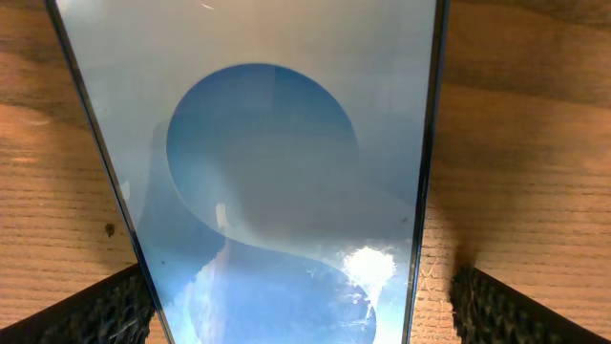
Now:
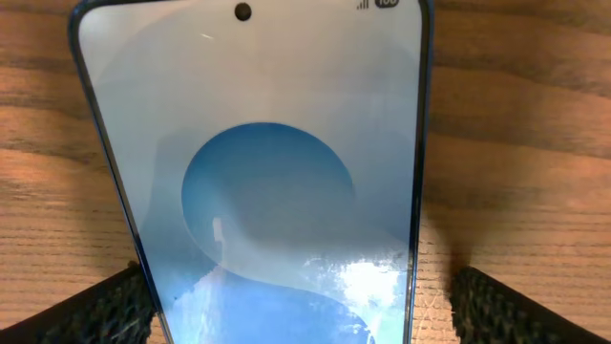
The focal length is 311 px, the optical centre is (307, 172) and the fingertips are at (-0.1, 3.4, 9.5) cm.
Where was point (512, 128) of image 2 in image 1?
[524, 75]
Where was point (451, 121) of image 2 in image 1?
[455, 66]
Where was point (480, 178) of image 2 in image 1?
[487, 133]
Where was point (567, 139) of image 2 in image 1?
[588, 89]
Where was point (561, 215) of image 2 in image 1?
[575, 177]
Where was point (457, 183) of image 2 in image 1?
[461, 139]
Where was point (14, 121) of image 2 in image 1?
out of view
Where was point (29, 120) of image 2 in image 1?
out of view
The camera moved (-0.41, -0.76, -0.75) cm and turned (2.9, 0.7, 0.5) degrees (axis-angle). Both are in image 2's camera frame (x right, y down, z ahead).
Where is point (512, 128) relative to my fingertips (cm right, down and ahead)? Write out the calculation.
Same point in image 1: (524, 75)
Lens distortion: small
With the camera's turn undone = (524, 75) rotated by (-2.9, -0.7, -0.5) degrees = (515, 91)
Parallax in y = 91 − 128 = -37 px
Pixels from centre = 91 − 172 = -81 px
Depth = (focal length × move down − pixels from centre × move ahead) ÷ parallax = (311 × (-0.76) − (-81) × (-0.75)) ÷ (-37) = (-236.36 − 60.75) ÷ (-37) = -297.11 ÷ (-37) = 8.0 cm
Right of the camera = (x − centre x) × depth ÷ focal length = (512 − 307) × 8.0 ÷ 311 = 5.3 cm
Down from the camera = (y − centre y) × depth ÷ focal length = (128 − 172) × 8.0 ÷ 311 = -1.1 cm
Offset = (right, down, depth) − fingertips = (5.3, -1.1, 8.0) − (-0.1, 3.4, 9.5) = (5.4, -4.5, -1.5) cm
Between the fingers? no
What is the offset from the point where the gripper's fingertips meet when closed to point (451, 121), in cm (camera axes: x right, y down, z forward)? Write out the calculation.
Same point in image 1: (455, 66)
Lens distortion: small
With the camera's turn undone = (455, 66) rotated by (-2.9, -0.7, -0.5) degrees = (447, 83)
Parallax in y = 83 − 121 = -38 px
Pixels from centre = 83 − 172 = -89 px
Depth = (focal length × move down − pixels from centre × move ahead) ÷ parallax = (311 × (-0.76) − (-89) × (-0.75)) ÷ (-38) = (-236.36 − 66.75) ÷ (-38) = -303.11 ÷ (-38) = 8.0 cm
Right of the camera = (x − centre x) × depth ÷ focal length = (451 − 307) × 8.0 ÷ 311 = 3.7 cm
Down from the camera = (y − centre y) × depth ÷ focal length = (121 − 172) × 8.0 ÷ 311 = -1.3 cm
Offset = (right, down, depth) − fingertips = (3.7, -1.3, 8.0) − (-0.1, 3.4, 9.5) = (3.8, -4.7, -1.5) cm
Between the fingers? no
